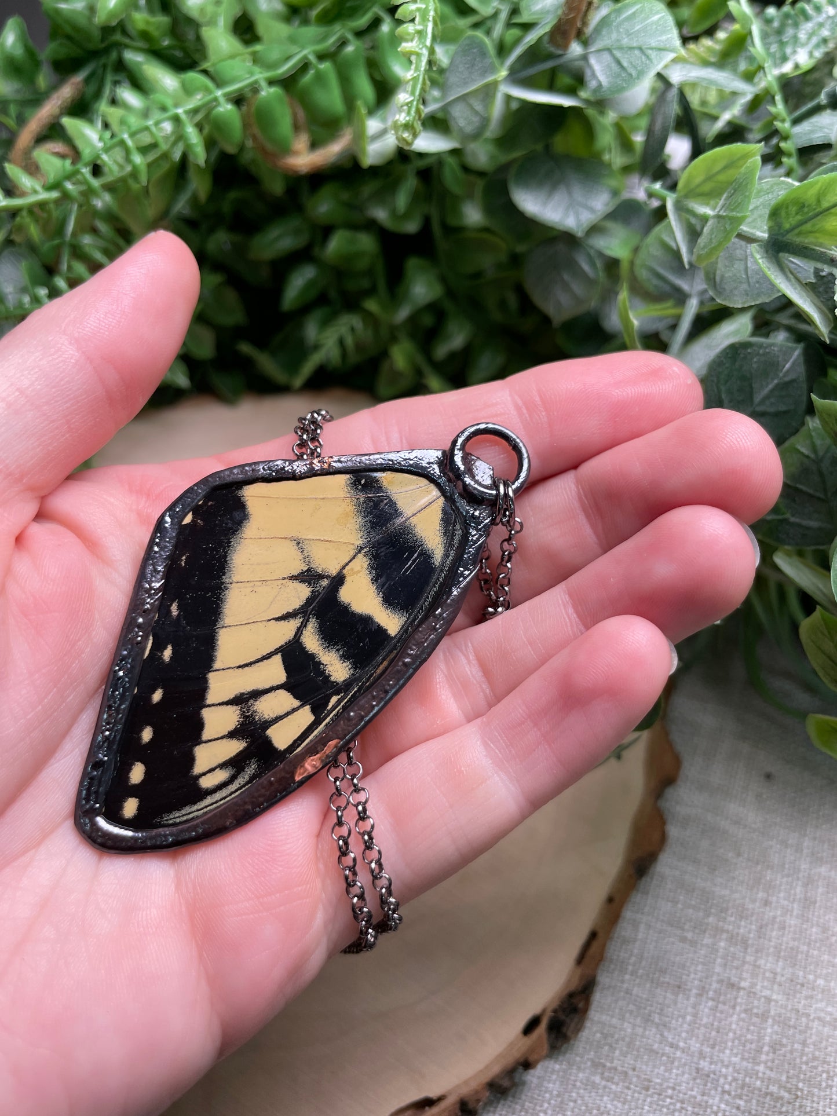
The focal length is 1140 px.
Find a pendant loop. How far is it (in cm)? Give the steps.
Location: (467, 474)
Edges: (451, 442), (526, 481)
Size in the image = sqrt((526 - 451)^2 + (481 - 442)^2) = 85 px
Actual size ≈ 1.0 cm
Depth = focal length * actual size / size in the image = 1140 * 1.0 / 85 = 13.4 cm
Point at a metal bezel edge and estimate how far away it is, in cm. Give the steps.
Location: (339, 724)
Edges: (78, 828), (470, 457)
Size in the image = sqrt((470 - 78)^2 + (828 - 457)^2) = 540 px
Actual size ≈ 6.3 cm
Depth = focal length * actual size / size in the image = 1140 * 6.3 / 540 = 13.3 cm
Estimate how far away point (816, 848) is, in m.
0.162
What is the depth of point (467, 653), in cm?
13.7
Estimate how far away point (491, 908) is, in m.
0.149
